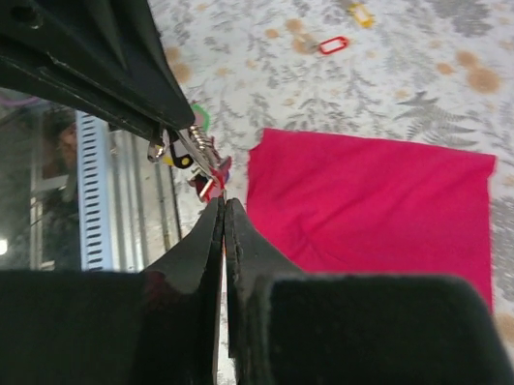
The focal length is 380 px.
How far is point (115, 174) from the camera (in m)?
0.537
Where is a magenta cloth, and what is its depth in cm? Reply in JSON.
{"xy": [350, 205], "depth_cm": 47.6}
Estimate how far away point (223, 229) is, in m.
0.109
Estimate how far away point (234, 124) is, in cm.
55.1
